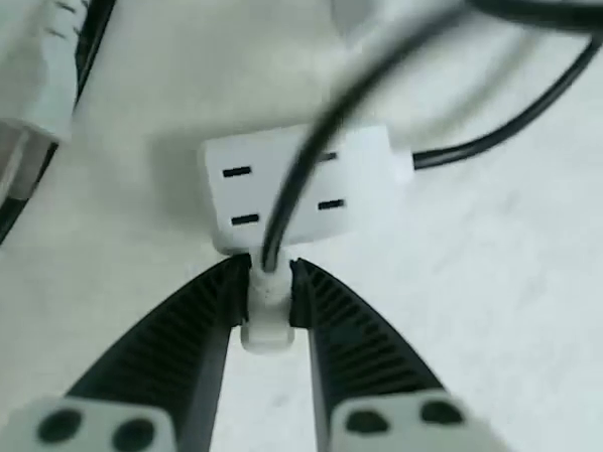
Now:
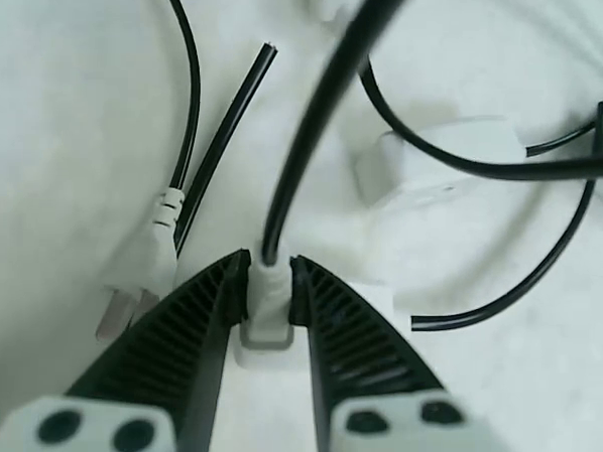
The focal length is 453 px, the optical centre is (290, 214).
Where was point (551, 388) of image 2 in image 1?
[500, 291]
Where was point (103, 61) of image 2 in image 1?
out of view
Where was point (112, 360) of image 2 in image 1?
on the gripper
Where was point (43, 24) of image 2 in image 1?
out of view
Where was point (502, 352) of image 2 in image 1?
[457, 252]
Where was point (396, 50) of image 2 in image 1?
out of view
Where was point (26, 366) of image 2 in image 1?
out of view
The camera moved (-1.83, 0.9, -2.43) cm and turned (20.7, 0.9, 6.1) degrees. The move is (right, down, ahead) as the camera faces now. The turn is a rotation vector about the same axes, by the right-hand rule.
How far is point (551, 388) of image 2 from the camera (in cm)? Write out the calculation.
Match in image 1: (500, 291)
Lens distortion: small
Corrected for the turn = (500, 291) rotated by (-20.7, -0.9, -6.1) degrees = (535, 450)
Shift in y = 450 − 388 = 62 px
Pixels from centre = 450 − 214 = 236 px
Depth = (focal length × move down − pixels from centre × move ahead) / shift = (453 × 0.9 − 236 × (-2.43)) / 62 = (407.7 − (-573.48)) / 62 = 981.18 / 62 = 15.8 cm
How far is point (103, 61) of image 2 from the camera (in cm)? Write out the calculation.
Match in image 1: out of view, so can't triangulate
Depth by eye ≈ 15.6 cm
